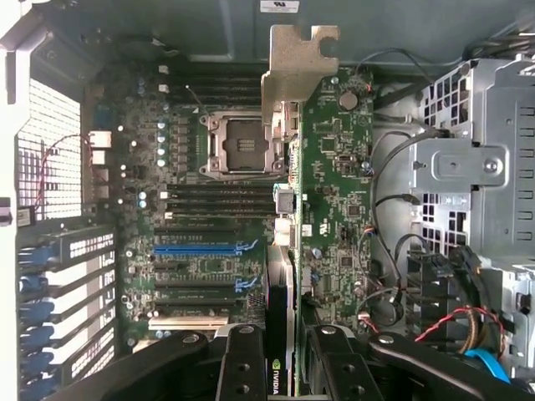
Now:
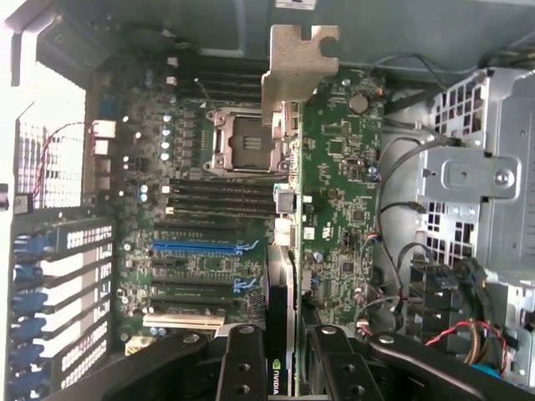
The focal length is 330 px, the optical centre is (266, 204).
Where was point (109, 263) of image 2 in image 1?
[112, 270]
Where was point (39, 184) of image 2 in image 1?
[40, 196]
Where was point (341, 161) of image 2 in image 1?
[334, 158]
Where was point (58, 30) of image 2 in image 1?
[50, 46]
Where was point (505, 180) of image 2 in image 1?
[494, 168]
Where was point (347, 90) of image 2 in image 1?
[336, 88]
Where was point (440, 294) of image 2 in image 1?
[437, 283]
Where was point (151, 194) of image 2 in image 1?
[150, 200]
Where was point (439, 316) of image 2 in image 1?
[437, 304]
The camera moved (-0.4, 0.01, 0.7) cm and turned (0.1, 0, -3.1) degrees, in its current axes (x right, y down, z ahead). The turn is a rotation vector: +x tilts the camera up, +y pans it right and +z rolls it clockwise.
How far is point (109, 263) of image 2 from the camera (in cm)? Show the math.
Match in image 1: (112, 270)
Lens distortion: small
With the camera's turn undone = (112, 270) rotated by (-0.1, 0, 3.1) degrees = (109, 262)
Shift in y = 262 - 263 = -1 px, too small to triangulate
Estimated depth: about 34.8 cm
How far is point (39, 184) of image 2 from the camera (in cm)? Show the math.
Match in image 1: (40, 196)
Lens distortion: small
With the camera's turn undone = (40, 196) rotated by (-0.1, 0, 3.1) degrees = (41, 184)
Shift in x = 41 - 39 = 2 px, too small to triangulate
Estimated depth: about 24.7 cm
